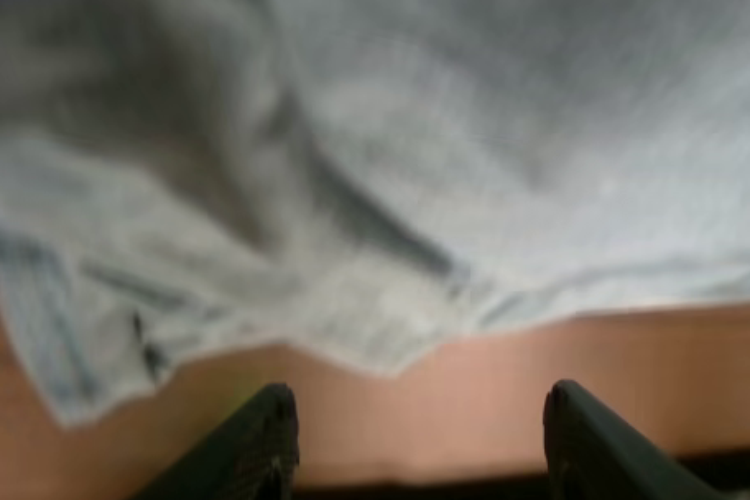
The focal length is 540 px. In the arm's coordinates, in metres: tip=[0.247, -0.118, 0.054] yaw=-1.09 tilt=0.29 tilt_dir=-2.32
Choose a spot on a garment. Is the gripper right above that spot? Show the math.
Garment: pixel (364, 142)
Going straight down, the gripper lands at: (395, 193)
Gap right in the picture ≈ -0.007 m
Gap up in the picture ≈ 0.014 m
Picture right, in the arm's axes = (cos(yaw), sin(yaw)) = (cos(-1.09), sin(-1.09)) = (0.462, -0.887)
Picture up, in the arm's axes = (-sin(yaw), cos(yaw)) = (0.887, 0.462)
Move = gap right × picture right + gap up × picture up = -0.007 × (0.462, -0.887) + 0.014 × (0.887, 0.462) = (0.009, 0.013) m
New position = tip + move = (0.247, -0.118) + (0.009, 0.013) = (0.256, -0.105) m
Length of the move = √(0.009² + 0.013²) = 0.016 m
Lined up (within 0.02 m)? 0.016 < 0.02, so yes
